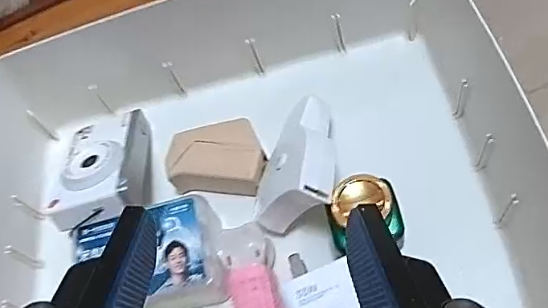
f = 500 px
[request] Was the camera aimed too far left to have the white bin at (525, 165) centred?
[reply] Yes.
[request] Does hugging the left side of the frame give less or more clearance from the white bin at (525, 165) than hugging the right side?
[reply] More.
